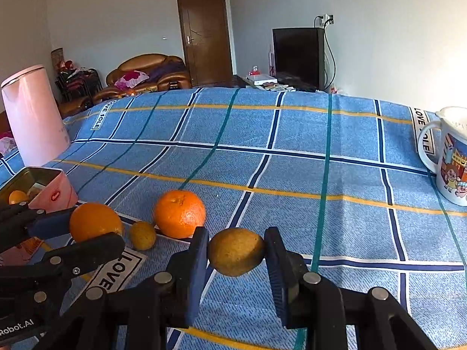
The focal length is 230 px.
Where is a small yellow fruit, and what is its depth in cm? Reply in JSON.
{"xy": [235, 250], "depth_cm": 10.4}
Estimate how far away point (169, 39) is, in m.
3.566
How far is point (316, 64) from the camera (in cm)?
134.6
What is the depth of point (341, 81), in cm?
138.3
